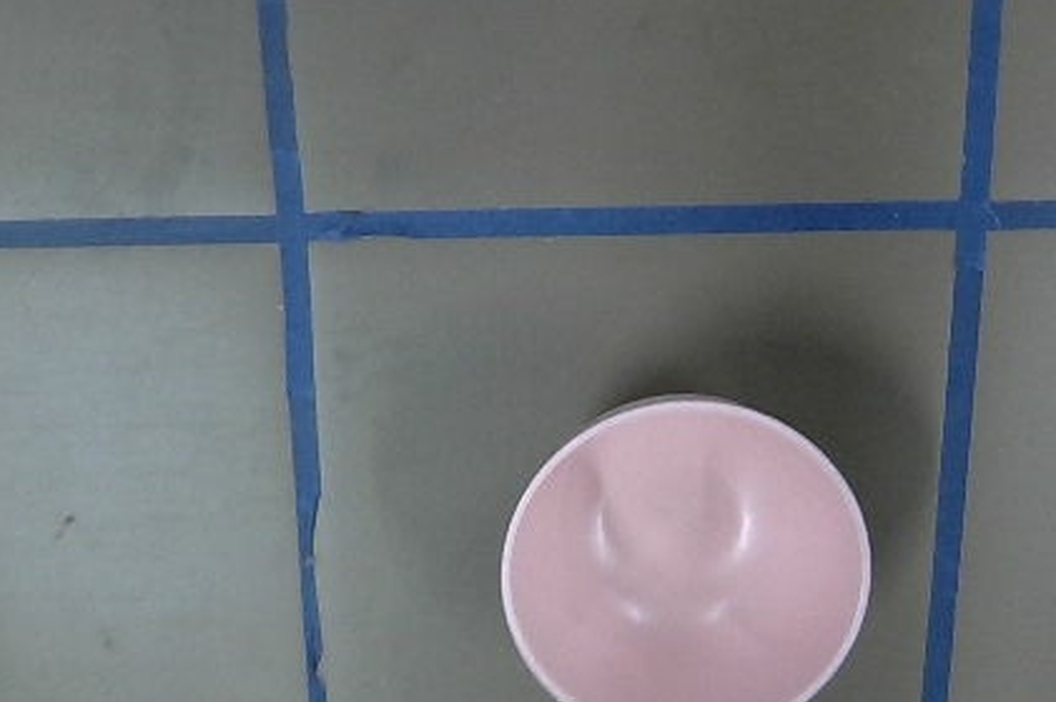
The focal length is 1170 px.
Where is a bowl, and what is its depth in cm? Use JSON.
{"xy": [691, 547], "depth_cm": 42.6}
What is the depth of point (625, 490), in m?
0.422
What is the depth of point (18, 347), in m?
0.421
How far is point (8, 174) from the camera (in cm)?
40.5
